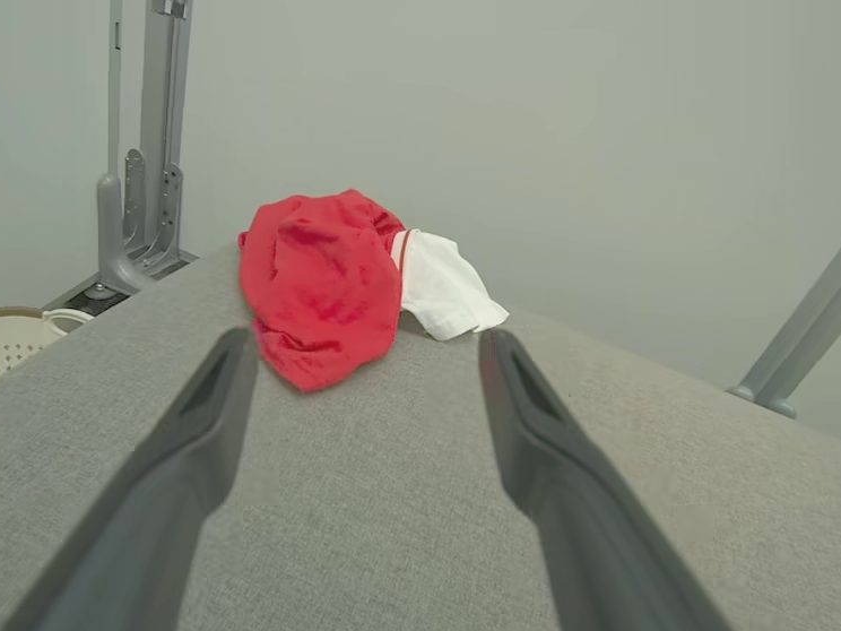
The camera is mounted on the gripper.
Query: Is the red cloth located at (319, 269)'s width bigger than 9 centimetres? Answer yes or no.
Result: yes
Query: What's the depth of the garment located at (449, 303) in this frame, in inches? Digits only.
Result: 16.8
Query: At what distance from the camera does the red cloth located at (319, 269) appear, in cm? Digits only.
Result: 40.2
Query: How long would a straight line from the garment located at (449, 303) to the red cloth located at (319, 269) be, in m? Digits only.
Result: 0.105
